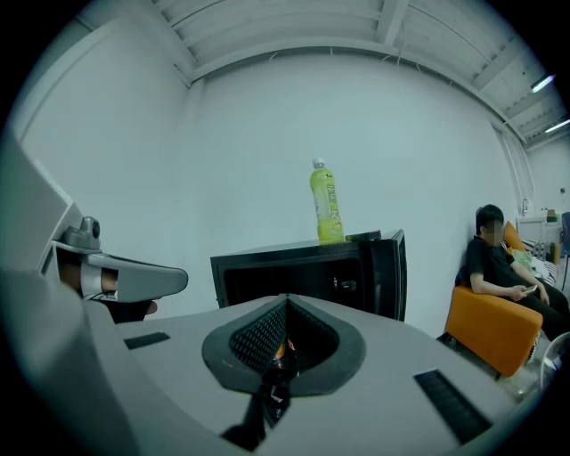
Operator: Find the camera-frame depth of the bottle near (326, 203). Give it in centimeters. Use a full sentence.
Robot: The bottle near (326, 203) is at a depth of 30.0 centimeters.
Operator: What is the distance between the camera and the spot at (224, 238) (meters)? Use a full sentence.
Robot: Seen from the camera, the spot at (224, 238) lies at a depth of 0.707 meters.
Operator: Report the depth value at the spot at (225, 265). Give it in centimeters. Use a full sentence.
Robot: The camera sees the spot at (225, 265) at a depth of 29.7 centimeters.
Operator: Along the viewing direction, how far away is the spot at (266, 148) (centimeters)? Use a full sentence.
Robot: The spot at (266, 148) has a depth from the camera of 69.9 centimeters.
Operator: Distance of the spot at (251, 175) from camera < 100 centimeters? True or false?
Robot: True
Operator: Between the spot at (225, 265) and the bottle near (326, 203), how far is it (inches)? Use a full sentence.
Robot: The segment joining the bottle near (326, 203) and the spot at (225, 265) has a length of 11.0 inches.
